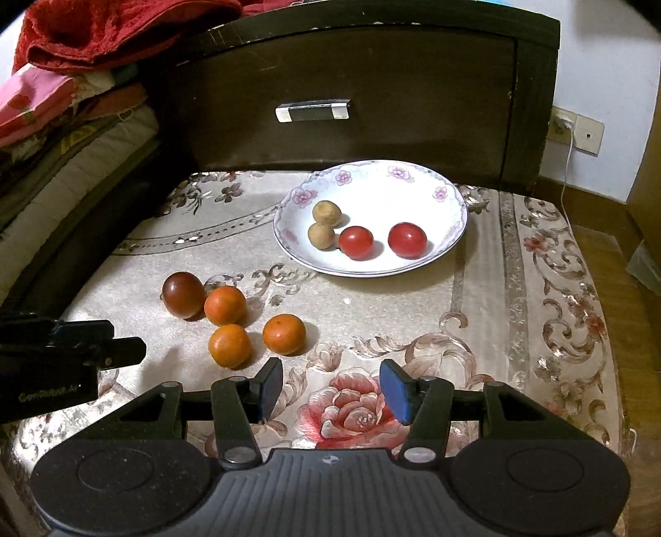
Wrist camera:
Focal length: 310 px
> Tell me how far into the scene the plate at pixel (452, 198) sits, measured from the camera. Give it in centimetres.
26.5
> For this image, is the camera closer to the point at (233, 144) or not, when compared with the point at (445, 320)? (yes/no)
No.
> Figure out whether the point at (318, 483) or the point at (294, 126) is nearer the camera.
point at (318, 483)
> Checking: how far is the point at (359, 442) from the plate at pixel (452, 198) in centimetres?
22.5
